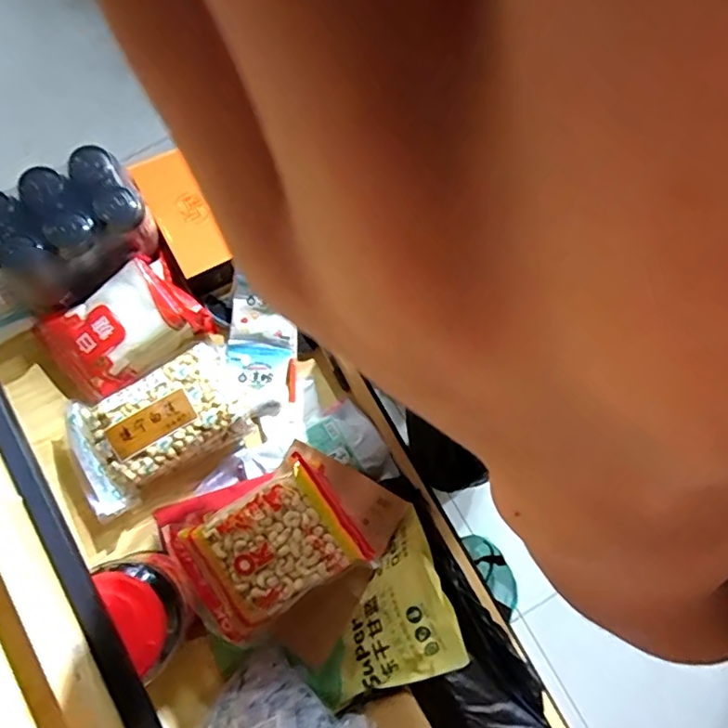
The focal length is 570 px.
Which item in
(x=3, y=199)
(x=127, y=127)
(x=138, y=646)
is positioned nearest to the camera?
(x=138, y=646)

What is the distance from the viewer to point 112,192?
2.297ft

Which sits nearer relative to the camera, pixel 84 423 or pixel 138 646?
pixel 138 646

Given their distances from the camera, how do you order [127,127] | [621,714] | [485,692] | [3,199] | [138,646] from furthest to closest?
[127,127] → [621,714] → [485,692] → [3,199] → [138,646]

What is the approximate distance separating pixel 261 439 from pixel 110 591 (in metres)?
0.276

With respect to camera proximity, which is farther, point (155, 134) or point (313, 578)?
point (155, 134)

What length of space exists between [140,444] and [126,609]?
192mm

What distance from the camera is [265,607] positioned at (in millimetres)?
648

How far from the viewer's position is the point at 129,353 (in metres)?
0.743

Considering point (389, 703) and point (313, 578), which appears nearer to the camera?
point (313, 578)

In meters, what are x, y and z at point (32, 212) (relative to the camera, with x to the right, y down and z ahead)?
(-0.395, -0.181, 0.677)

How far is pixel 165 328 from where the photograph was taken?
29.80 inches

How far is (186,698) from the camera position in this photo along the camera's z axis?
73.1 cm

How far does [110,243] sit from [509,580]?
0.979 metres

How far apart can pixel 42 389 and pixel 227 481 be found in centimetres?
28.6

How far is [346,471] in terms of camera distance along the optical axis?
763 millimetres

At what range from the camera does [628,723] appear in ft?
4.554

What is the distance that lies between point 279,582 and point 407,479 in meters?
0.241

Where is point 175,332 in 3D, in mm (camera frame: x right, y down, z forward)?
(-256, -42, 770)

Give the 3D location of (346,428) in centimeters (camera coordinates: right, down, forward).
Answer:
(-2.4, 9.2, 81.0)

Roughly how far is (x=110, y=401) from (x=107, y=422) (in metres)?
0.026

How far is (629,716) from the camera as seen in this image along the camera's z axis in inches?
55.07

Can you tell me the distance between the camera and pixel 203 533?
653 mm
